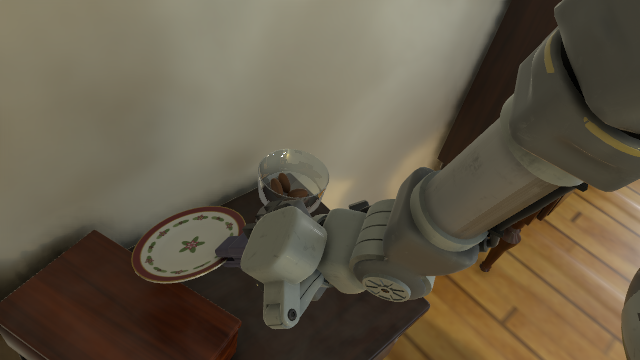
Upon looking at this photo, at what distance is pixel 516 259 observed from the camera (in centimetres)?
169.9

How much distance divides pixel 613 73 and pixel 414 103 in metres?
1.054

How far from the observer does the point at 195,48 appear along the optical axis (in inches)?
24.36

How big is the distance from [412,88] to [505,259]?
0.887 metres

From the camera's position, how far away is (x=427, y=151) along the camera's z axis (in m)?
1.497

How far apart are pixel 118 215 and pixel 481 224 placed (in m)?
0.602

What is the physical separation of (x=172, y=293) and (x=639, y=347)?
553 millimetres

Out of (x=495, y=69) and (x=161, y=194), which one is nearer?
(x=161, y=194)

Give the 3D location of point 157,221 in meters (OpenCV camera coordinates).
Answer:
(-0.281, 0.072, 0.787)

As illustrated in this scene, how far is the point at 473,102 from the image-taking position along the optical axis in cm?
137.3

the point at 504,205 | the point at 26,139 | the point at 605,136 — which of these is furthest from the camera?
the point at 26,139

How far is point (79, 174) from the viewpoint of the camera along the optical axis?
0.617m

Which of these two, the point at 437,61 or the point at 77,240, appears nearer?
the point at 77,240

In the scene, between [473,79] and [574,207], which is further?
[574,207]

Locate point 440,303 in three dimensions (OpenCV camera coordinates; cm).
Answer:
(39.8, 40.7, 150.0)

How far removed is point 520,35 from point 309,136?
667 millimetres

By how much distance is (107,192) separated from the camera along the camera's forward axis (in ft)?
2.198

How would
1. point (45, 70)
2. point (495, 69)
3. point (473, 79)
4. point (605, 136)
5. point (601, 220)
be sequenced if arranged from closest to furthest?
point (605, 136)
point (45, 70)
point (495, 69)
point (473, 79)
point (601, 220)

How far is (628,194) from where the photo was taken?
2111 millimetres

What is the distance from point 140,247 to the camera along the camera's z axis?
22.61 inches

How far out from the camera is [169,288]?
61.8cm

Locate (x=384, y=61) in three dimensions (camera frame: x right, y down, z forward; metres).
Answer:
(0.138, -0.253, 0.970)

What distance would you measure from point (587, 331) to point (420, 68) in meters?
1.098
